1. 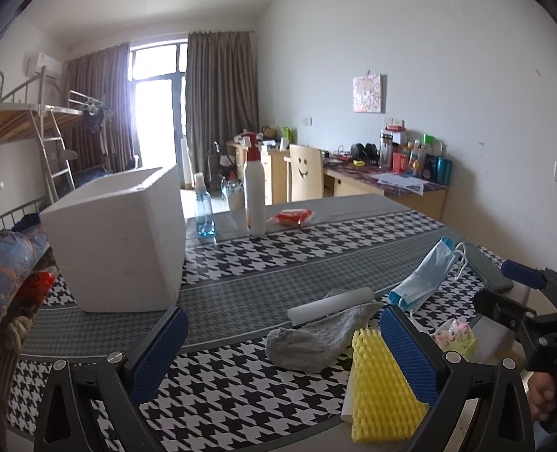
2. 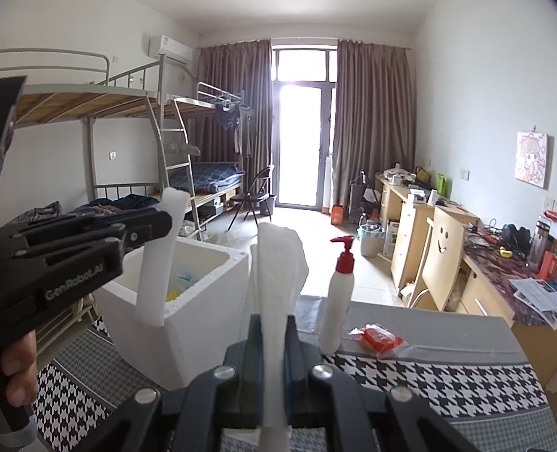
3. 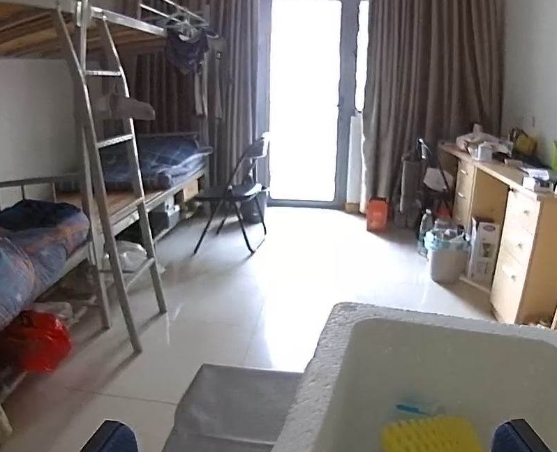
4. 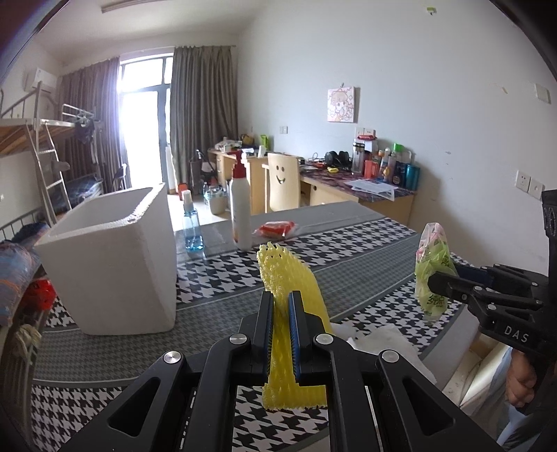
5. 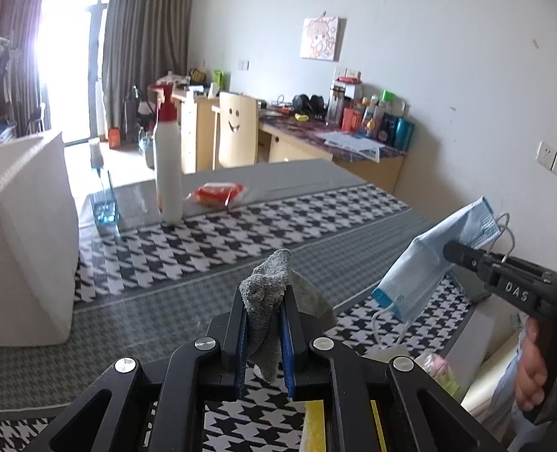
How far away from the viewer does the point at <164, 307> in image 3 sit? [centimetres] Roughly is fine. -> 209
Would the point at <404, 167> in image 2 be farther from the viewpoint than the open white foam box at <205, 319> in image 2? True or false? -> true
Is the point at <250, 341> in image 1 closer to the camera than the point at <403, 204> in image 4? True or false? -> true
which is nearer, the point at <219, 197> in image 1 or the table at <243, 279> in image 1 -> table at <243, 279> in image 1
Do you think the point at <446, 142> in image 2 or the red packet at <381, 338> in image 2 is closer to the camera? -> red packet at <381, 338> in image 2
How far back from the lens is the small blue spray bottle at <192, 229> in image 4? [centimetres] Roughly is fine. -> 41
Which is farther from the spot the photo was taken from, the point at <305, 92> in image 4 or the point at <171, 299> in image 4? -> point at <305, 92> in image 4
